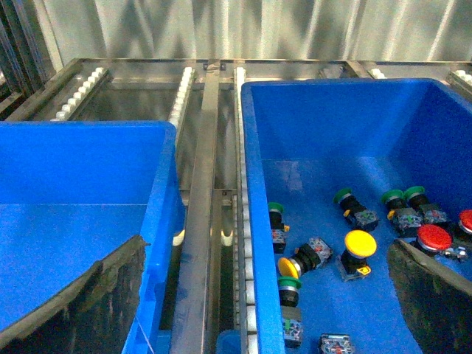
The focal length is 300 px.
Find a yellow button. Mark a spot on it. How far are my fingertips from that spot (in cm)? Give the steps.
Where the fingertips would meet: pixel (261, 243), depth: about 10.2 cm
Yellow button: pixel (361, 244), depth: about 38.0 cm
Forward = object depth - fingertip depth = 38.0 - 10.2 = 27.8 cm
Right of the fingertips: about 15.4 cm
Down from the fingertips: about 6.1 cm
Straight-line distance = sqrt(forward^2 + right^2 + down^2) = sqrt(27.8^2 + 15.4^2 + 6.1^2) = 32.4 cm
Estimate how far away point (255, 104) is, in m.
0.557
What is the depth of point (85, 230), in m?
0.477
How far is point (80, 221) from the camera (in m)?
0.492
